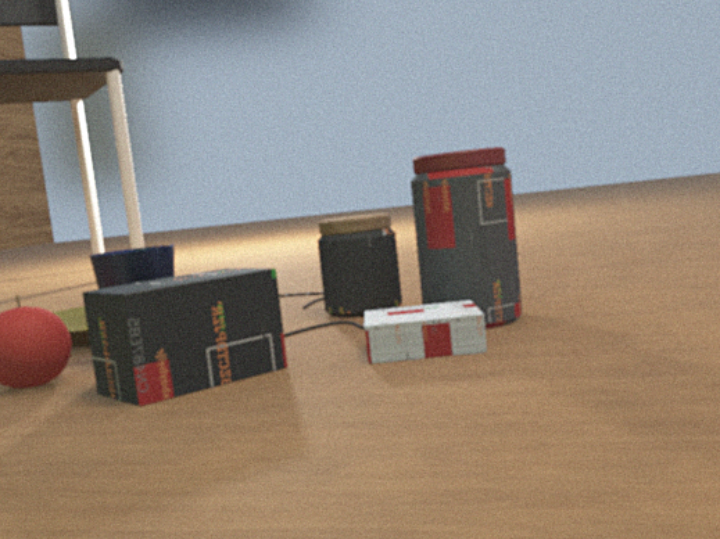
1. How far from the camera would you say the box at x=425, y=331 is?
approximately 60.1 cm
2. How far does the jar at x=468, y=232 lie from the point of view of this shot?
approximately 68.2 cm
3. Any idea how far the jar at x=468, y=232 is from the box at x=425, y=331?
approximately 11.7 cm
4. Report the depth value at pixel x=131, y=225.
approximately 178.9 cm
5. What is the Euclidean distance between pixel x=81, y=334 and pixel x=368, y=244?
approximately 29.2 cm
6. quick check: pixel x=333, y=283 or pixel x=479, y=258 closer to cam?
pixel x=479, y=258
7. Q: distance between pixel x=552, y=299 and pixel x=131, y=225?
approximately 119.3 cm
